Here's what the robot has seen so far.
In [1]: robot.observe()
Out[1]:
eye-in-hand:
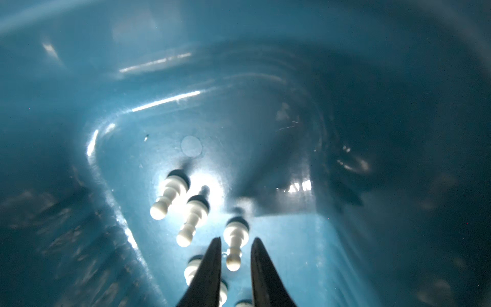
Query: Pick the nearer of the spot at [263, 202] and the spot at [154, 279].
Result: the spot at [263, 202]
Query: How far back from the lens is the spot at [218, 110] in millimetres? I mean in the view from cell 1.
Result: 87 millimetres
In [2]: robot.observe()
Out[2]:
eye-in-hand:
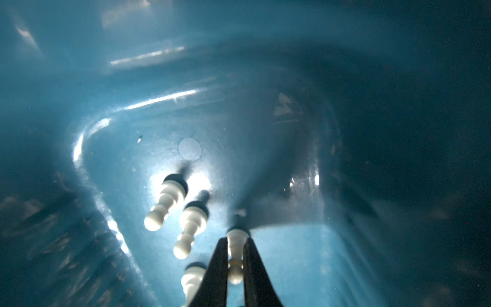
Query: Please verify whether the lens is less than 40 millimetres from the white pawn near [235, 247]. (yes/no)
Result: no
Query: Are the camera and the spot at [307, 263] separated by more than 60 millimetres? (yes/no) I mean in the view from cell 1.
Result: yes
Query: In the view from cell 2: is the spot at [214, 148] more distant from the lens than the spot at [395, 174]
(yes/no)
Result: yes
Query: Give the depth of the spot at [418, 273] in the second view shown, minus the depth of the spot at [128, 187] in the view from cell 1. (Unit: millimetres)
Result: -59 millimetres
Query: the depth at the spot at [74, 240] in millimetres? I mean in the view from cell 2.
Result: 94 millimetres
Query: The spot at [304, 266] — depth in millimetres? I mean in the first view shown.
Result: 118 millimetres
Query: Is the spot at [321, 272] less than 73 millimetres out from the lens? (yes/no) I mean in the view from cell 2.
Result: no
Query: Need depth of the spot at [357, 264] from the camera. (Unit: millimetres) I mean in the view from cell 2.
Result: 84 millimetres
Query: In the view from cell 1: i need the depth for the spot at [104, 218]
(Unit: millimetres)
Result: 112 millimetres
